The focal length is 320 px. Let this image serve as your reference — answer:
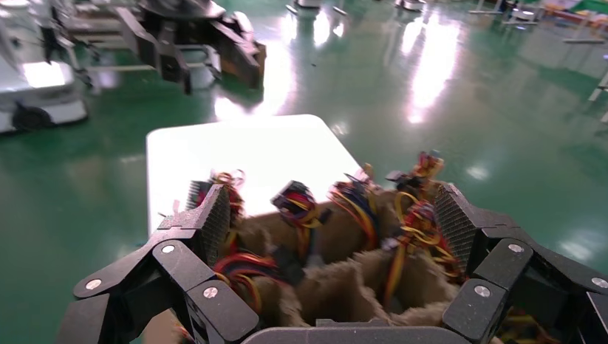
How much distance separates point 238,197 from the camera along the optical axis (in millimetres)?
355

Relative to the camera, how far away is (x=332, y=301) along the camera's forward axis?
40.1 cm

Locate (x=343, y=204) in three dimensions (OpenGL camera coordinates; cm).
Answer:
(5.3, -4.3, -43.4)

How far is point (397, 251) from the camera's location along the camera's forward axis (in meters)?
0.391

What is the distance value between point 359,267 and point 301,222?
8.7 cm

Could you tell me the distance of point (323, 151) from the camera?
3.308ft

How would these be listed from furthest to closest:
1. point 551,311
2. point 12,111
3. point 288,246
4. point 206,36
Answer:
point 12,111
point 288,246
point 206,36
point 551,311

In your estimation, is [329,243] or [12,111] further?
[12,111]

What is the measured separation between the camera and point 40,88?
156.1cm

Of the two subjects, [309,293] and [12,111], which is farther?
[12,111]

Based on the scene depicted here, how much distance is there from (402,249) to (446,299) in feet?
0.237

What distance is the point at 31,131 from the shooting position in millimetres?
1689

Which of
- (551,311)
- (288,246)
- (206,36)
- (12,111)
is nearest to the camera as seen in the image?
(551,311)

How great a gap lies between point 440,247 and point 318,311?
0.178 m

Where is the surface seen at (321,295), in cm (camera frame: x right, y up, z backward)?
(2.2, -15.0, -38.7)

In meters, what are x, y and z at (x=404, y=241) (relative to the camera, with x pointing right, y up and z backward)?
(0.122, -0.085, -0.387)

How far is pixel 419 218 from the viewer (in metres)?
0.380

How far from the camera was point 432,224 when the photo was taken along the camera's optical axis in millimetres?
373

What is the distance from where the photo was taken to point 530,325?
1.095 feet

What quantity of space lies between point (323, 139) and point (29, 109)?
1.521 meters

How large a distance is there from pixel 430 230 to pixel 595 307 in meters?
0.313

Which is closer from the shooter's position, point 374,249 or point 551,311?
point 551,311

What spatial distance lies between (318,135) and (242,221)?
2.384 ft
